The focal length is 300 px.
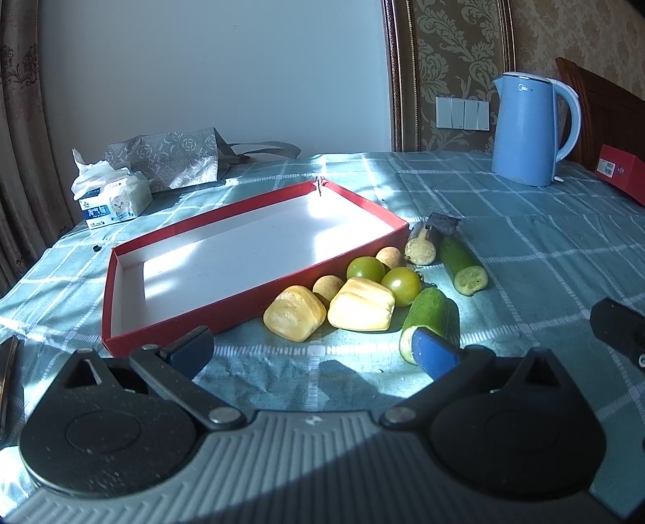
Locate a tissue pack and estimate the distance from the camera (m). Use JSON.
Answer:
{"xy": [115, 200], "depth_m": 0.471}

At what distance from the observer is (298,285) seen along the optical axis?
244 mm

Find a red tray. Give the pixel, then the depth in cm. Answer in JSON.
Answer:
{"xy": [258, 300], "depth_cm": 24.4}

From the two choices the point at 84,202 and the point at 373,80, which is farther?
the point at 373,80

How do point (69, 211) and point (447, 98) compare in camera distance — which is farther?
point (69, 211)

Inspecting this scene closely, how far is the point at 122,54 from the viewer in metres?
0.671

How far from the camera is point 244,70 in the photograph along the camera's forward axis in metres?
0.737

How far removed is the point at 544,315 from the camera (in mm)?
214

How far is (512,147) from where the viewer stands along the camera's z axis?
48.6cm

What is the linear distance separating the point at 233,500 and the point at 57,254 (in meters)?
0.605

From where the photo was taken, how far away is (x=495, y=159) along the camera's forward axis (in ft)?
1.787

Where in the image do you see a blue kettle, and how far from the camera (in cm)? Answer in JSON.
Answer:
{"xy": [528, 128], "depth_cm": 44.6}

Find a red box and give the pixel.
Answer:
[623,177]

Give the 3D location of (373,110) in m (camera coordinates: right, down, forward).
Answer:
(0.177, -0.421, 0.786)

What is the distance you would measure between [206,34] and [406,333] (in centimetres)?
93.2

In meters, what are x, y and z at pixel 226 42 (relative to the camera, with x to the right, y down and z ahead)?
(-0.251, -0.620, 0.687)

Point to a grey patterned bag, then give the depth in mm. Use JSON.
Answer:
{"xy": [169, 159], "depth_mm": 572}

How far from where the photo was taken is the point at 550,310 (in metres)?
0.216

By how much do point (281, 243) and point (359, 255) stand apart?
114 mm

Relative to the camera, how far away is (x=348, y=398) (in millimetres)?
182

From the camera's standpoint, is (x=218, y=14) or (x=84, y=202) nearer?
(x=84, y=202)

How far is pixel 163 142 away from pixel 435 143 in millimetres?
700
